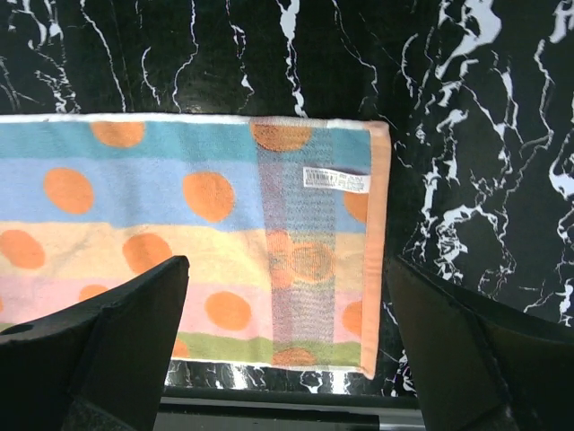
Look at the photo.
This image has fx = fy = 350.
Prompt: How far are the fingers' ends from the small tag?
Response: 14.4 cm

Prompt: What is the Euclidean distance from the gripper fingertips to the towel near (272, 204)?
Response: 14.9 cm

